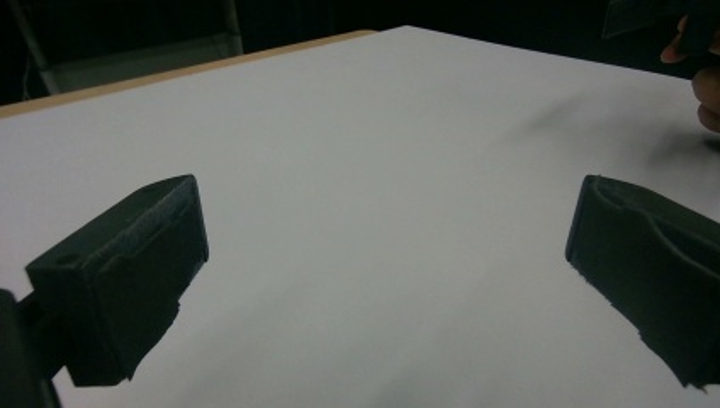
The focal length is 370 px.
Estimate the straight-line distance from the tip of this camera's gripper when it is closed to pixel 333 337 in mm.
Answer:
74

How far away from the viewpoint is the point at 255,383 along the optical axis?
134 millimetres

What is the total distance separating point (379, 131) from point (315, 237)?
0.132 metres

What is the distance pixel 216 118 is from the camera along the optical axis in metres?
0.315

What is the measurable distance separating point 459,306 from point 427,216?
0.062 metres

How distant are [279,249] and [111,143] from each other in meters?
0.183

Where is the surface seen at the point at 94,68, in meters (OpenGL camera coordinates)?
(-1.100, 0.560, -1.511)

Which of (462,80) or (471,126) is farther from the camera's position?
(462,80)

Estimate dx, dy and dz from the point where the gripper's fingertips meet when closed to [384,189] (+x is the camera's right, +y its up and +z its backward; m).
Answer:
(0.010, 0.005, -0.123)

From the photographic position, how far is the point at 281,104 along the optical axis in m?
0.343

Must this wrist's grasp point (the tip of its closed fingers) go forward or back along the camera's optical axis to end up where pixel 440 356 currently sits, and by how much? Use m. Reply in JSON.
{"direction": "forward", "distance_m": 0.037}

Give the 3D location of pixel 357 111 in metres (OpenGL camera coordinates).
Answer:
(-0.002, 0.082, -0.328)

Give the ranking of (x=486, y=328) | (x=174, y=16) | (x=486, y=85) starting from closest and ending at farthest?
1. (x=486, y=328)
2. (x=486, y=85)
3. (x=174, y=16)

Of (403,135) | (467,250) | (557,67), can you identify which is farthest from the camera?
(557,67)

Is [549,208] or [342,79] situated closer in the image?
[549,208]

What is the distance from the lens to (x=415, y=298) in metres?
0.166

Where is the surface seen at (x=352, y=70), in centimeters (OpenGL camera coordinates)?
(-0.9, 15.6, -43.0)

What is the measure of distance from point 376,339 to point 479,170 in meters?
0.149

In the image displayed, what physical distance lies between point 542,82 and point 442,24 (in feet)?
3.296

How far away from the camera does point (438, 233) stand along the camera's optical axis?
0.199 meters

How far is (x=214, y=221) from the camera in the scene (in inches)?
8.08

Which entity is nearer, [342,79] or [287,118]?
[287,118]

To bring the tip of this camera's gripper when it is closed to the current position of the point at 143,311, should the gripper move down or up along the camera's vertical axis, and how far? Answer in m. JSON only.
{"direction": "down", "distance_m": 0.024}

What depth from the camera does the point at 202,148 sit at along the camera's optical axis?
10.73 inches

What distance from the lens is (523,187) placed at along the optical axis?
0.779ft

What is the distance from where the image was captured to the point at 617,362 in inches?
5.66
